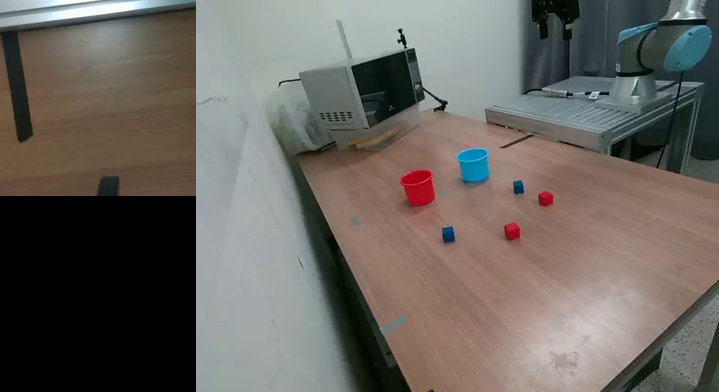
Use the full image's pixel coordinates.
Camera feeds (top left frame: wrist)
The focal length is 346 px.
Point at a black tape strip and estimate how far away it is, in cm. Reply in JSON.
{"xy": [16, 84], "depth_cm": 50.6}
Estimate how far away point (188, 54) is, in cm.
49.1
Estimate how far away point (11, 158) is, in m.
0.51
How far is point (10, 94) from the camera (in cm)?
50.7
